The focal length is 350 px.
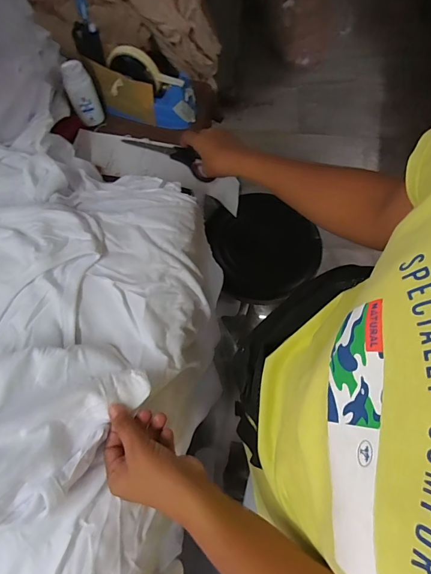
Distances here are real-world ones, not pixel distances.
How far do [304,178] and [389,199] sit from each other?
0.354ft

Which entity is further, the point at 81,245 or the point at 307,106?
the point at 307,106

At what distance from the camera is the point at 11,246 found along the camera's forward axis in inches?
16.73

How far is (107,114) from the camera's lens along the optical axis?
2.054ft

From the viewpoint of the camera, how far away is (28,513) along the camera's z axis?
32.5 cm

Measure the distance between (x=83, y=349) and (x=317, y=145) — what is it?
5.032 ft

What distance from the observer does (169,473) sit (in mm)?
311

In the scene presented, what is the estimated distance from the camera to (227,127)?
161.8 centimetres

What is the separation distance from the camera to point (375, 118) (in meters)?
1.58

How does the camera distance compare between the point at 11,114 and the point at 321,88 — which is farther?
the point at 321,88

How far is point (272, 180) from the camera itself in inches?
18.31

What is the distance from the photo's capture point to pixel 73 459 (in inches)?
13.42

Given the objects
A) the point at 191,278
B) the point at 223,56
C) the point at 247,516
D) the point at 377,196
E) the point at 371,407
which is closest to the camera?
the point at 371,407

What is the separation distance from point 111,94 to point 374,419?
624mm

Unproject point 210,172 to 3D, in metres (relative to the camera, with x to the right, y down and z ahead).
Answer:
(-0.007, -0.170, 0.523)

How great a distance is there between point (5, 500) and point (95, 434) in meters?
0.09

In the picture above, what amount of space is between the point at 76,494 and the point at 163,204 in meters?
0.35

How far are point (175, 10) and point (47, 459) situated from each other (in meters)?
0.80

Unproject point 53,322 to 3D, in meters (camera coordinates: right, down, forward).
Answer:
(-0.192, 0.042, 0.416)

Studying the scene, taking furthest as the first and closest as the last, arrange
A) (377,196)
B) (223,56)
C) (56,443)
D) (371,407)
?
(223,56)
(377,196)
(56,443)
(371,407)

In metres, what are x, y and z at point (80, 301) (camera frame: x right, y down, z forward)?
(-0.165, 0.017, 0.431)

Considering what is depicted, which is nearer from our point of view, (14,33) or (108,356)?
(108,356)

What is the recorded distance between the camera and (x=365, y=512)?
0.18 meters
